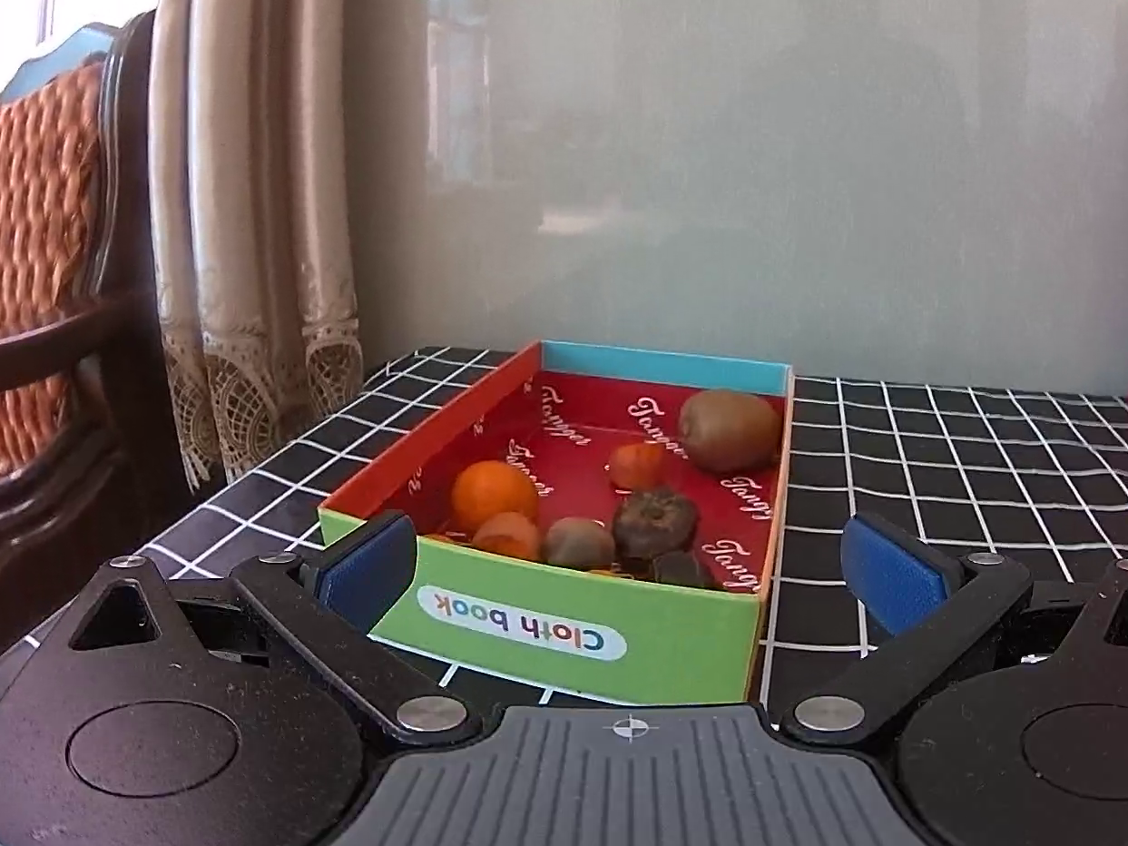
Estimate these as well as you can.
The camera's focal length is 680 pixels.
- Measure the width of the dull greenish-brown small fruit at (724, 430) from the image. I need it in inches. Answer in JSON.
- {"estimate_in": 2.3}
- Where along the depth axis is the dull greenish-brown small fruit at (724, 430), counting from the camera? I need it in inches. Answer in JSON.
- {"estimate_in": 15.0}
- In three-dimensional space, how far apart are the dark wrinkled round fruit at (684, 569) and the dull greenish-brown small fruit at (724, 430)? I need it in inches. Answer in JSON.
- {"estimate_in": 6.3}
